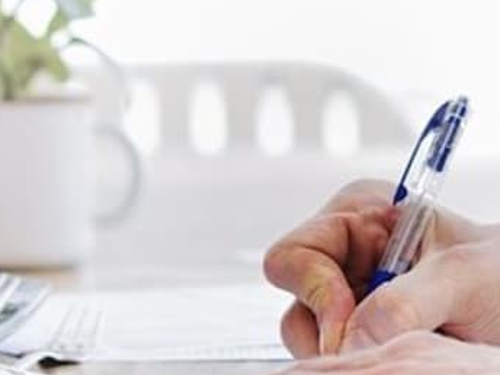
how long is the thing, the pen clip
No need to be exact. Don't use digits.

Five centimetres.

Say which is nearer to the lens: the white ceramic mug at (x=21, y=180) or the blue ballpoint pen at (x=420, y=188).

The blue ballpoint pen.

